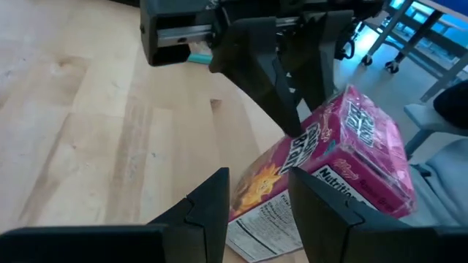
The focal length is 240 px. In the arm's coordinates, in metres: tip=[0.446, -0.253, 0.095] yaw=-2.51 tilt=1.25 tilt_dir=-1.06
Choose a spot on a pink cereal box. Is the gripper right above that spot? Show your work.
Pink cereal box: pixel (348, 150)
Where the gripper would land: (206, 257)
Error right in the image ≈ 0.029 m
Error up in the image ≈ -0.001 m
Image right, in the arm's axes = (cos(yaw), sin(yaw)) = (cos(-2.51), sin(-2.51)) = (-0.807, -0.590)
Image up, in the arm's axes = (-sin(yaw), cos(yaw)) = (0.590, -0.807)
Move = error right · image right + error up · image up = 0.029 · (-0.807, -0.590) + (-0.001) · (0.590, -0.807) = (-0.024, -0.016) m
Target = tip + move = (0.446, -0.253) + (-0.024, -0.016) = (0.422, -0.269) m
Length of the move = √((-0.024)² + (-0.016)²) = 0.029 m
Lined up (within 0.02 m)? 0.029 ≥ 0.02, so no
